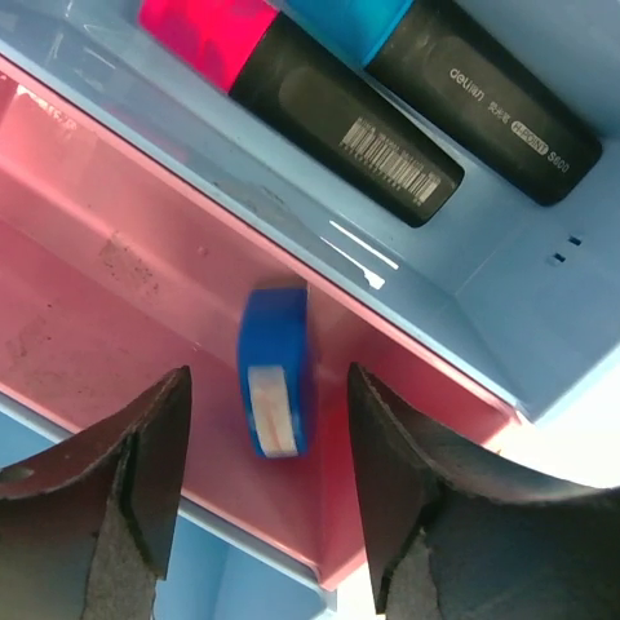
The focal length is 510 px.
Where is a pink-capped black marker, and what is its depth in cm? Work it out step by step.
Pixel: (244, 45)
Edge pixels: (275, 130), (331, 54)
Apparent size = √((331 − 275)² + (130 − 54)²) = 94 px
Real size ≈ 2.6 cm
Depth = focal length × real size / apparent size = 510 × 2.6 / 94 = 14.1 cm
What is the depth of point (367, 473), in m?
0.12
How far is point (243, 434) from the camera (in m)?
0.17
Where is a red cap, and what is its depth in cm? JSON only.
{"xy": [216, 35], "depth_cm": 14.2}
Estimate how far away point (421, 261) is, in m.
0.18
